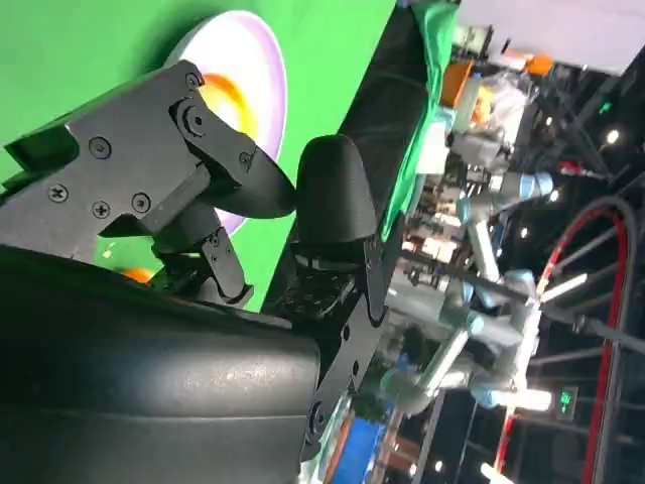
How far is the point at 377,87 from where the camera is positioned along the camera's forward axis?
1.002 m

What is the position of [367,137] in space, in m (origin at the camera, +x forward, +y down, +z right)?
(0.999, -0.260, 0.114)

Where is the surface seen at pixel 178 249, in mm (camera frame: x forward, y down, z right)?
(132, 3, -48)

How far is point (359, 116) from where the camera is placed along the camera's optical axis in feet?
3.293

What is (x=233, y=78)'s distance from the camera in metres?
0.327

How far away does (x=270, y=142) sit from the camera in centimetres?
40.5

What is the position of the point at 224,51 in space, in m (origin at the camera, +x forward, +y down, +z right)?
(0.307, -0.148, -0.077)

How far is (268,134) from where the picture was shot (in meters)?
0.400

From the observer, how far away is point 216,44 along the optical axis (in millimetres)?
294

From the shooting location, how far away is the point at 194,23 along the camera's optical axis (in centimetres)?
29.1

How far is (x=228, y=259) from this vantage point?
5.54 inches

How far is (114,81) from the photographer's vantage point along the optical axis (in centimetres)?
24.7
